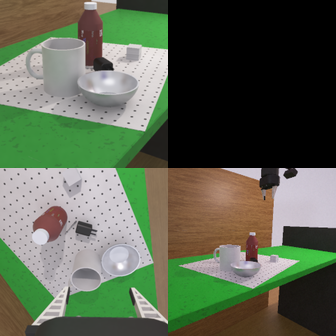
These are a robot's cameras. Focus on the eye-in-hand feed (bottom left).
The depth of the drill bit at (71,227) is 42.5 cm.
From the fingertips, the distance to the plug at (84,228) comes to 26.6 cm.
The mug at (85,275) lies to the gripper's left.
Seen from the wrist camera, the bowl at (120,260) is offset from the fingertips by 8.8 cm right.
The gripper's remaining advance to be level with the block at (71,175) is 26.2 cm.
